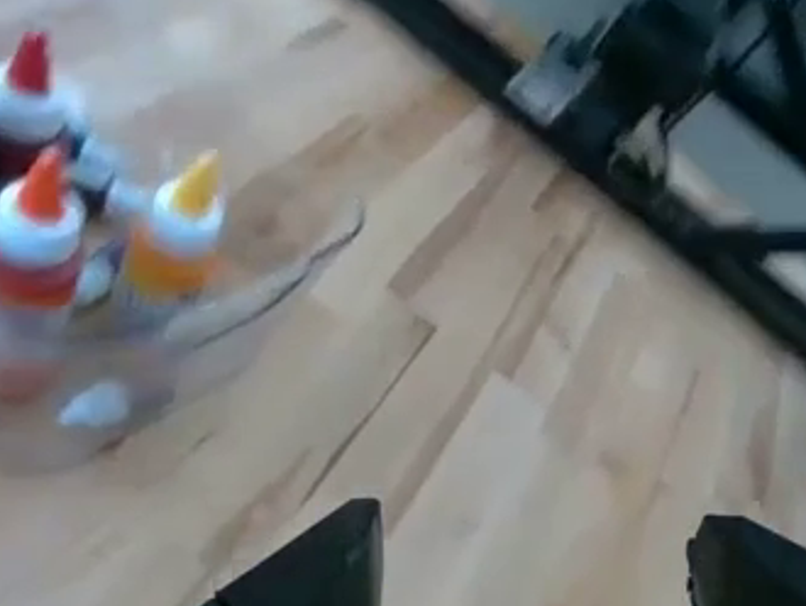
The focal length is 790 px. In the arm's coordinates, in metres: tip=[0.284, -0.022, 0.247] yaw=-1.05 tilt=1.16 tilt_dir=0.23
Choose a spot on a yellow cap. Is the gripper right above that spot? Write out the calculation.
Yellow cap: at (199, 184)
Going straight down, the gripper lands: below the picture
Gap right in the picture ≈ -0.055 m
Gap up in the picture ≈ 0.213 m
Picture right, in the arm's axes = (cos(yaw), sin(yaw)) = (cos(-1.05), sin(-1.05)) = (0.498, -0.867)
Picture up, in the arm's axes = (-sin(yaw), cos(yaw)) = (0.867, 0.498)
Move = gap right × picture right + gap up × picture up = -0.055 × (0.498, -0.867) + 0.213 × (0.867, 0.498) = (0.157, 0.154) m
Target = tip + move = (0.284, -0.022) + (0.157, 0.154) = (0.441, 0.132) m
Distance to move = √(0.157² + 0.154²) = 0.220 m
Lined up (within 0.02 m)? 0.220 ≥ 0.02, so no
